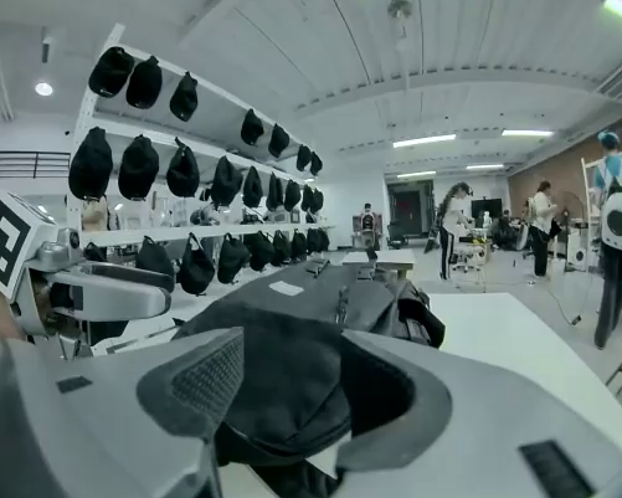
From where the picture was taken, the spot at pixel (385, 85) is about 1.873 meters away.
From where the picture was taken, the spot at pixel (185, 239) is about 0.738 meters away.
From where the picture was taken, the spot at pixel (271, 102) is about 2.221 meters away.
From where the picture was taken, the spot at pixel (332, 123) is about 2.987 meters away.
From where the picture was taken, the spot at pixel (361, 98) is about 2.052 meters away.
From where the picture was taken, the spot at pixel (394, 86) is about 1.832 meters away.
